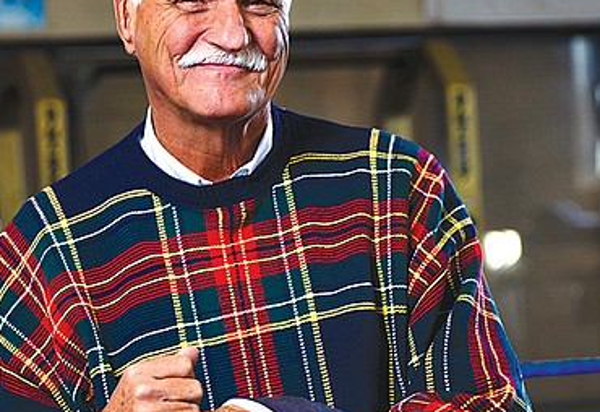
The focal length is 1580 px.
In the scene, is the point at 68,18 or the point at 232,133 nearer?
the point at 232,133

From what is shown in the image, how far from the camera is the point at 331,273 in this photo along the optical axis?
4.17 feet

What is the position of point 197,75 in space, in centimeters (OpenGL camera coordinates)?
(-8, 11, -129)

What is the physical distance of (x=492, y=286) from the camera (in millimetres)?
5412

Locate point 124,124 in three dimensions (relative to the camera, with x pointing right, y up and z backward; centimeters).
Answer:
(-58, 27, -525)

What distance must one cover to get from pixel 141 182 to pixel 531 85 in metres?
4.50

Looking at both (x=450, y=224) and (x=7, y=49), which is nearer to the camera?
(x=450, y=224)

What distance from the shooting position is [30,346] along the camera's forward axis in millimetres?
1272

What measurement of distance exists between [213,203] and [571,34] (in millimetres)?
4555

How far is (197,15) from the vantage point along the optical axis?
129 cm

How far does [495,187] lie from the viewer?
5620 millimetres

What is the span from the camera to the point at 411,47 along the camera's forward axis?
5384mm

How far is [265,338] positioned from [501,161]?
14.6 feet

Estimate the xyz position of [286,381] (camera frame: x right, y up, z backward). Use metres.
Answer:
(-0.01, -0.14, -1.26)

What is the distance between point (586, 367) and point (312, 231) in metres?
1.17

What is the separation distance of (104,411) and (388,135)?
1.16ft

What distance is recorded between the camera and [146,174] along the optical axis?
51.6 inches

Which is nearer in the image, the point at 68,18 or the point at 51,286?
the point at 51,286

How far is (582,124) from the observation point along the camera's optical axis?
5738 millimetres

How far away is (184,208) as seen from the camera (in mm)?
1295

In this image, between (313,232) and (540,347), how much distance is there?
4411 mm
